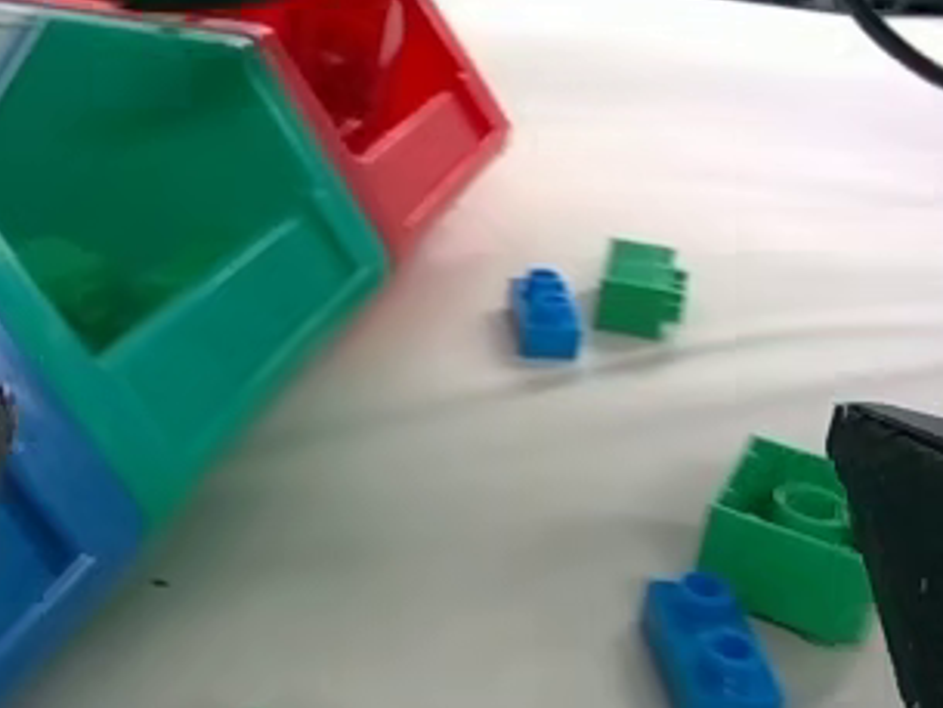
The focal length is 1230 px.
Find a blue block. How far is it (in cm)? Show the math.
Location: (721, 681)
Edges: (661, 680), (760, 643)
Size in pixels = √((760 - 661)² + (680 - 643)²) = 106 px
Actual size ≈ 1.8 cm
Depth = focal length · actual size / size in pixels = 1230 · 1.8 / 106 = 20.9 cm
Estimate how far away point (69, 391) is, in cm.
19.5
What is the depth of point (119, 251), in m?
0.316
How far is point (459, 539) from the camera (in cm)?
25.3
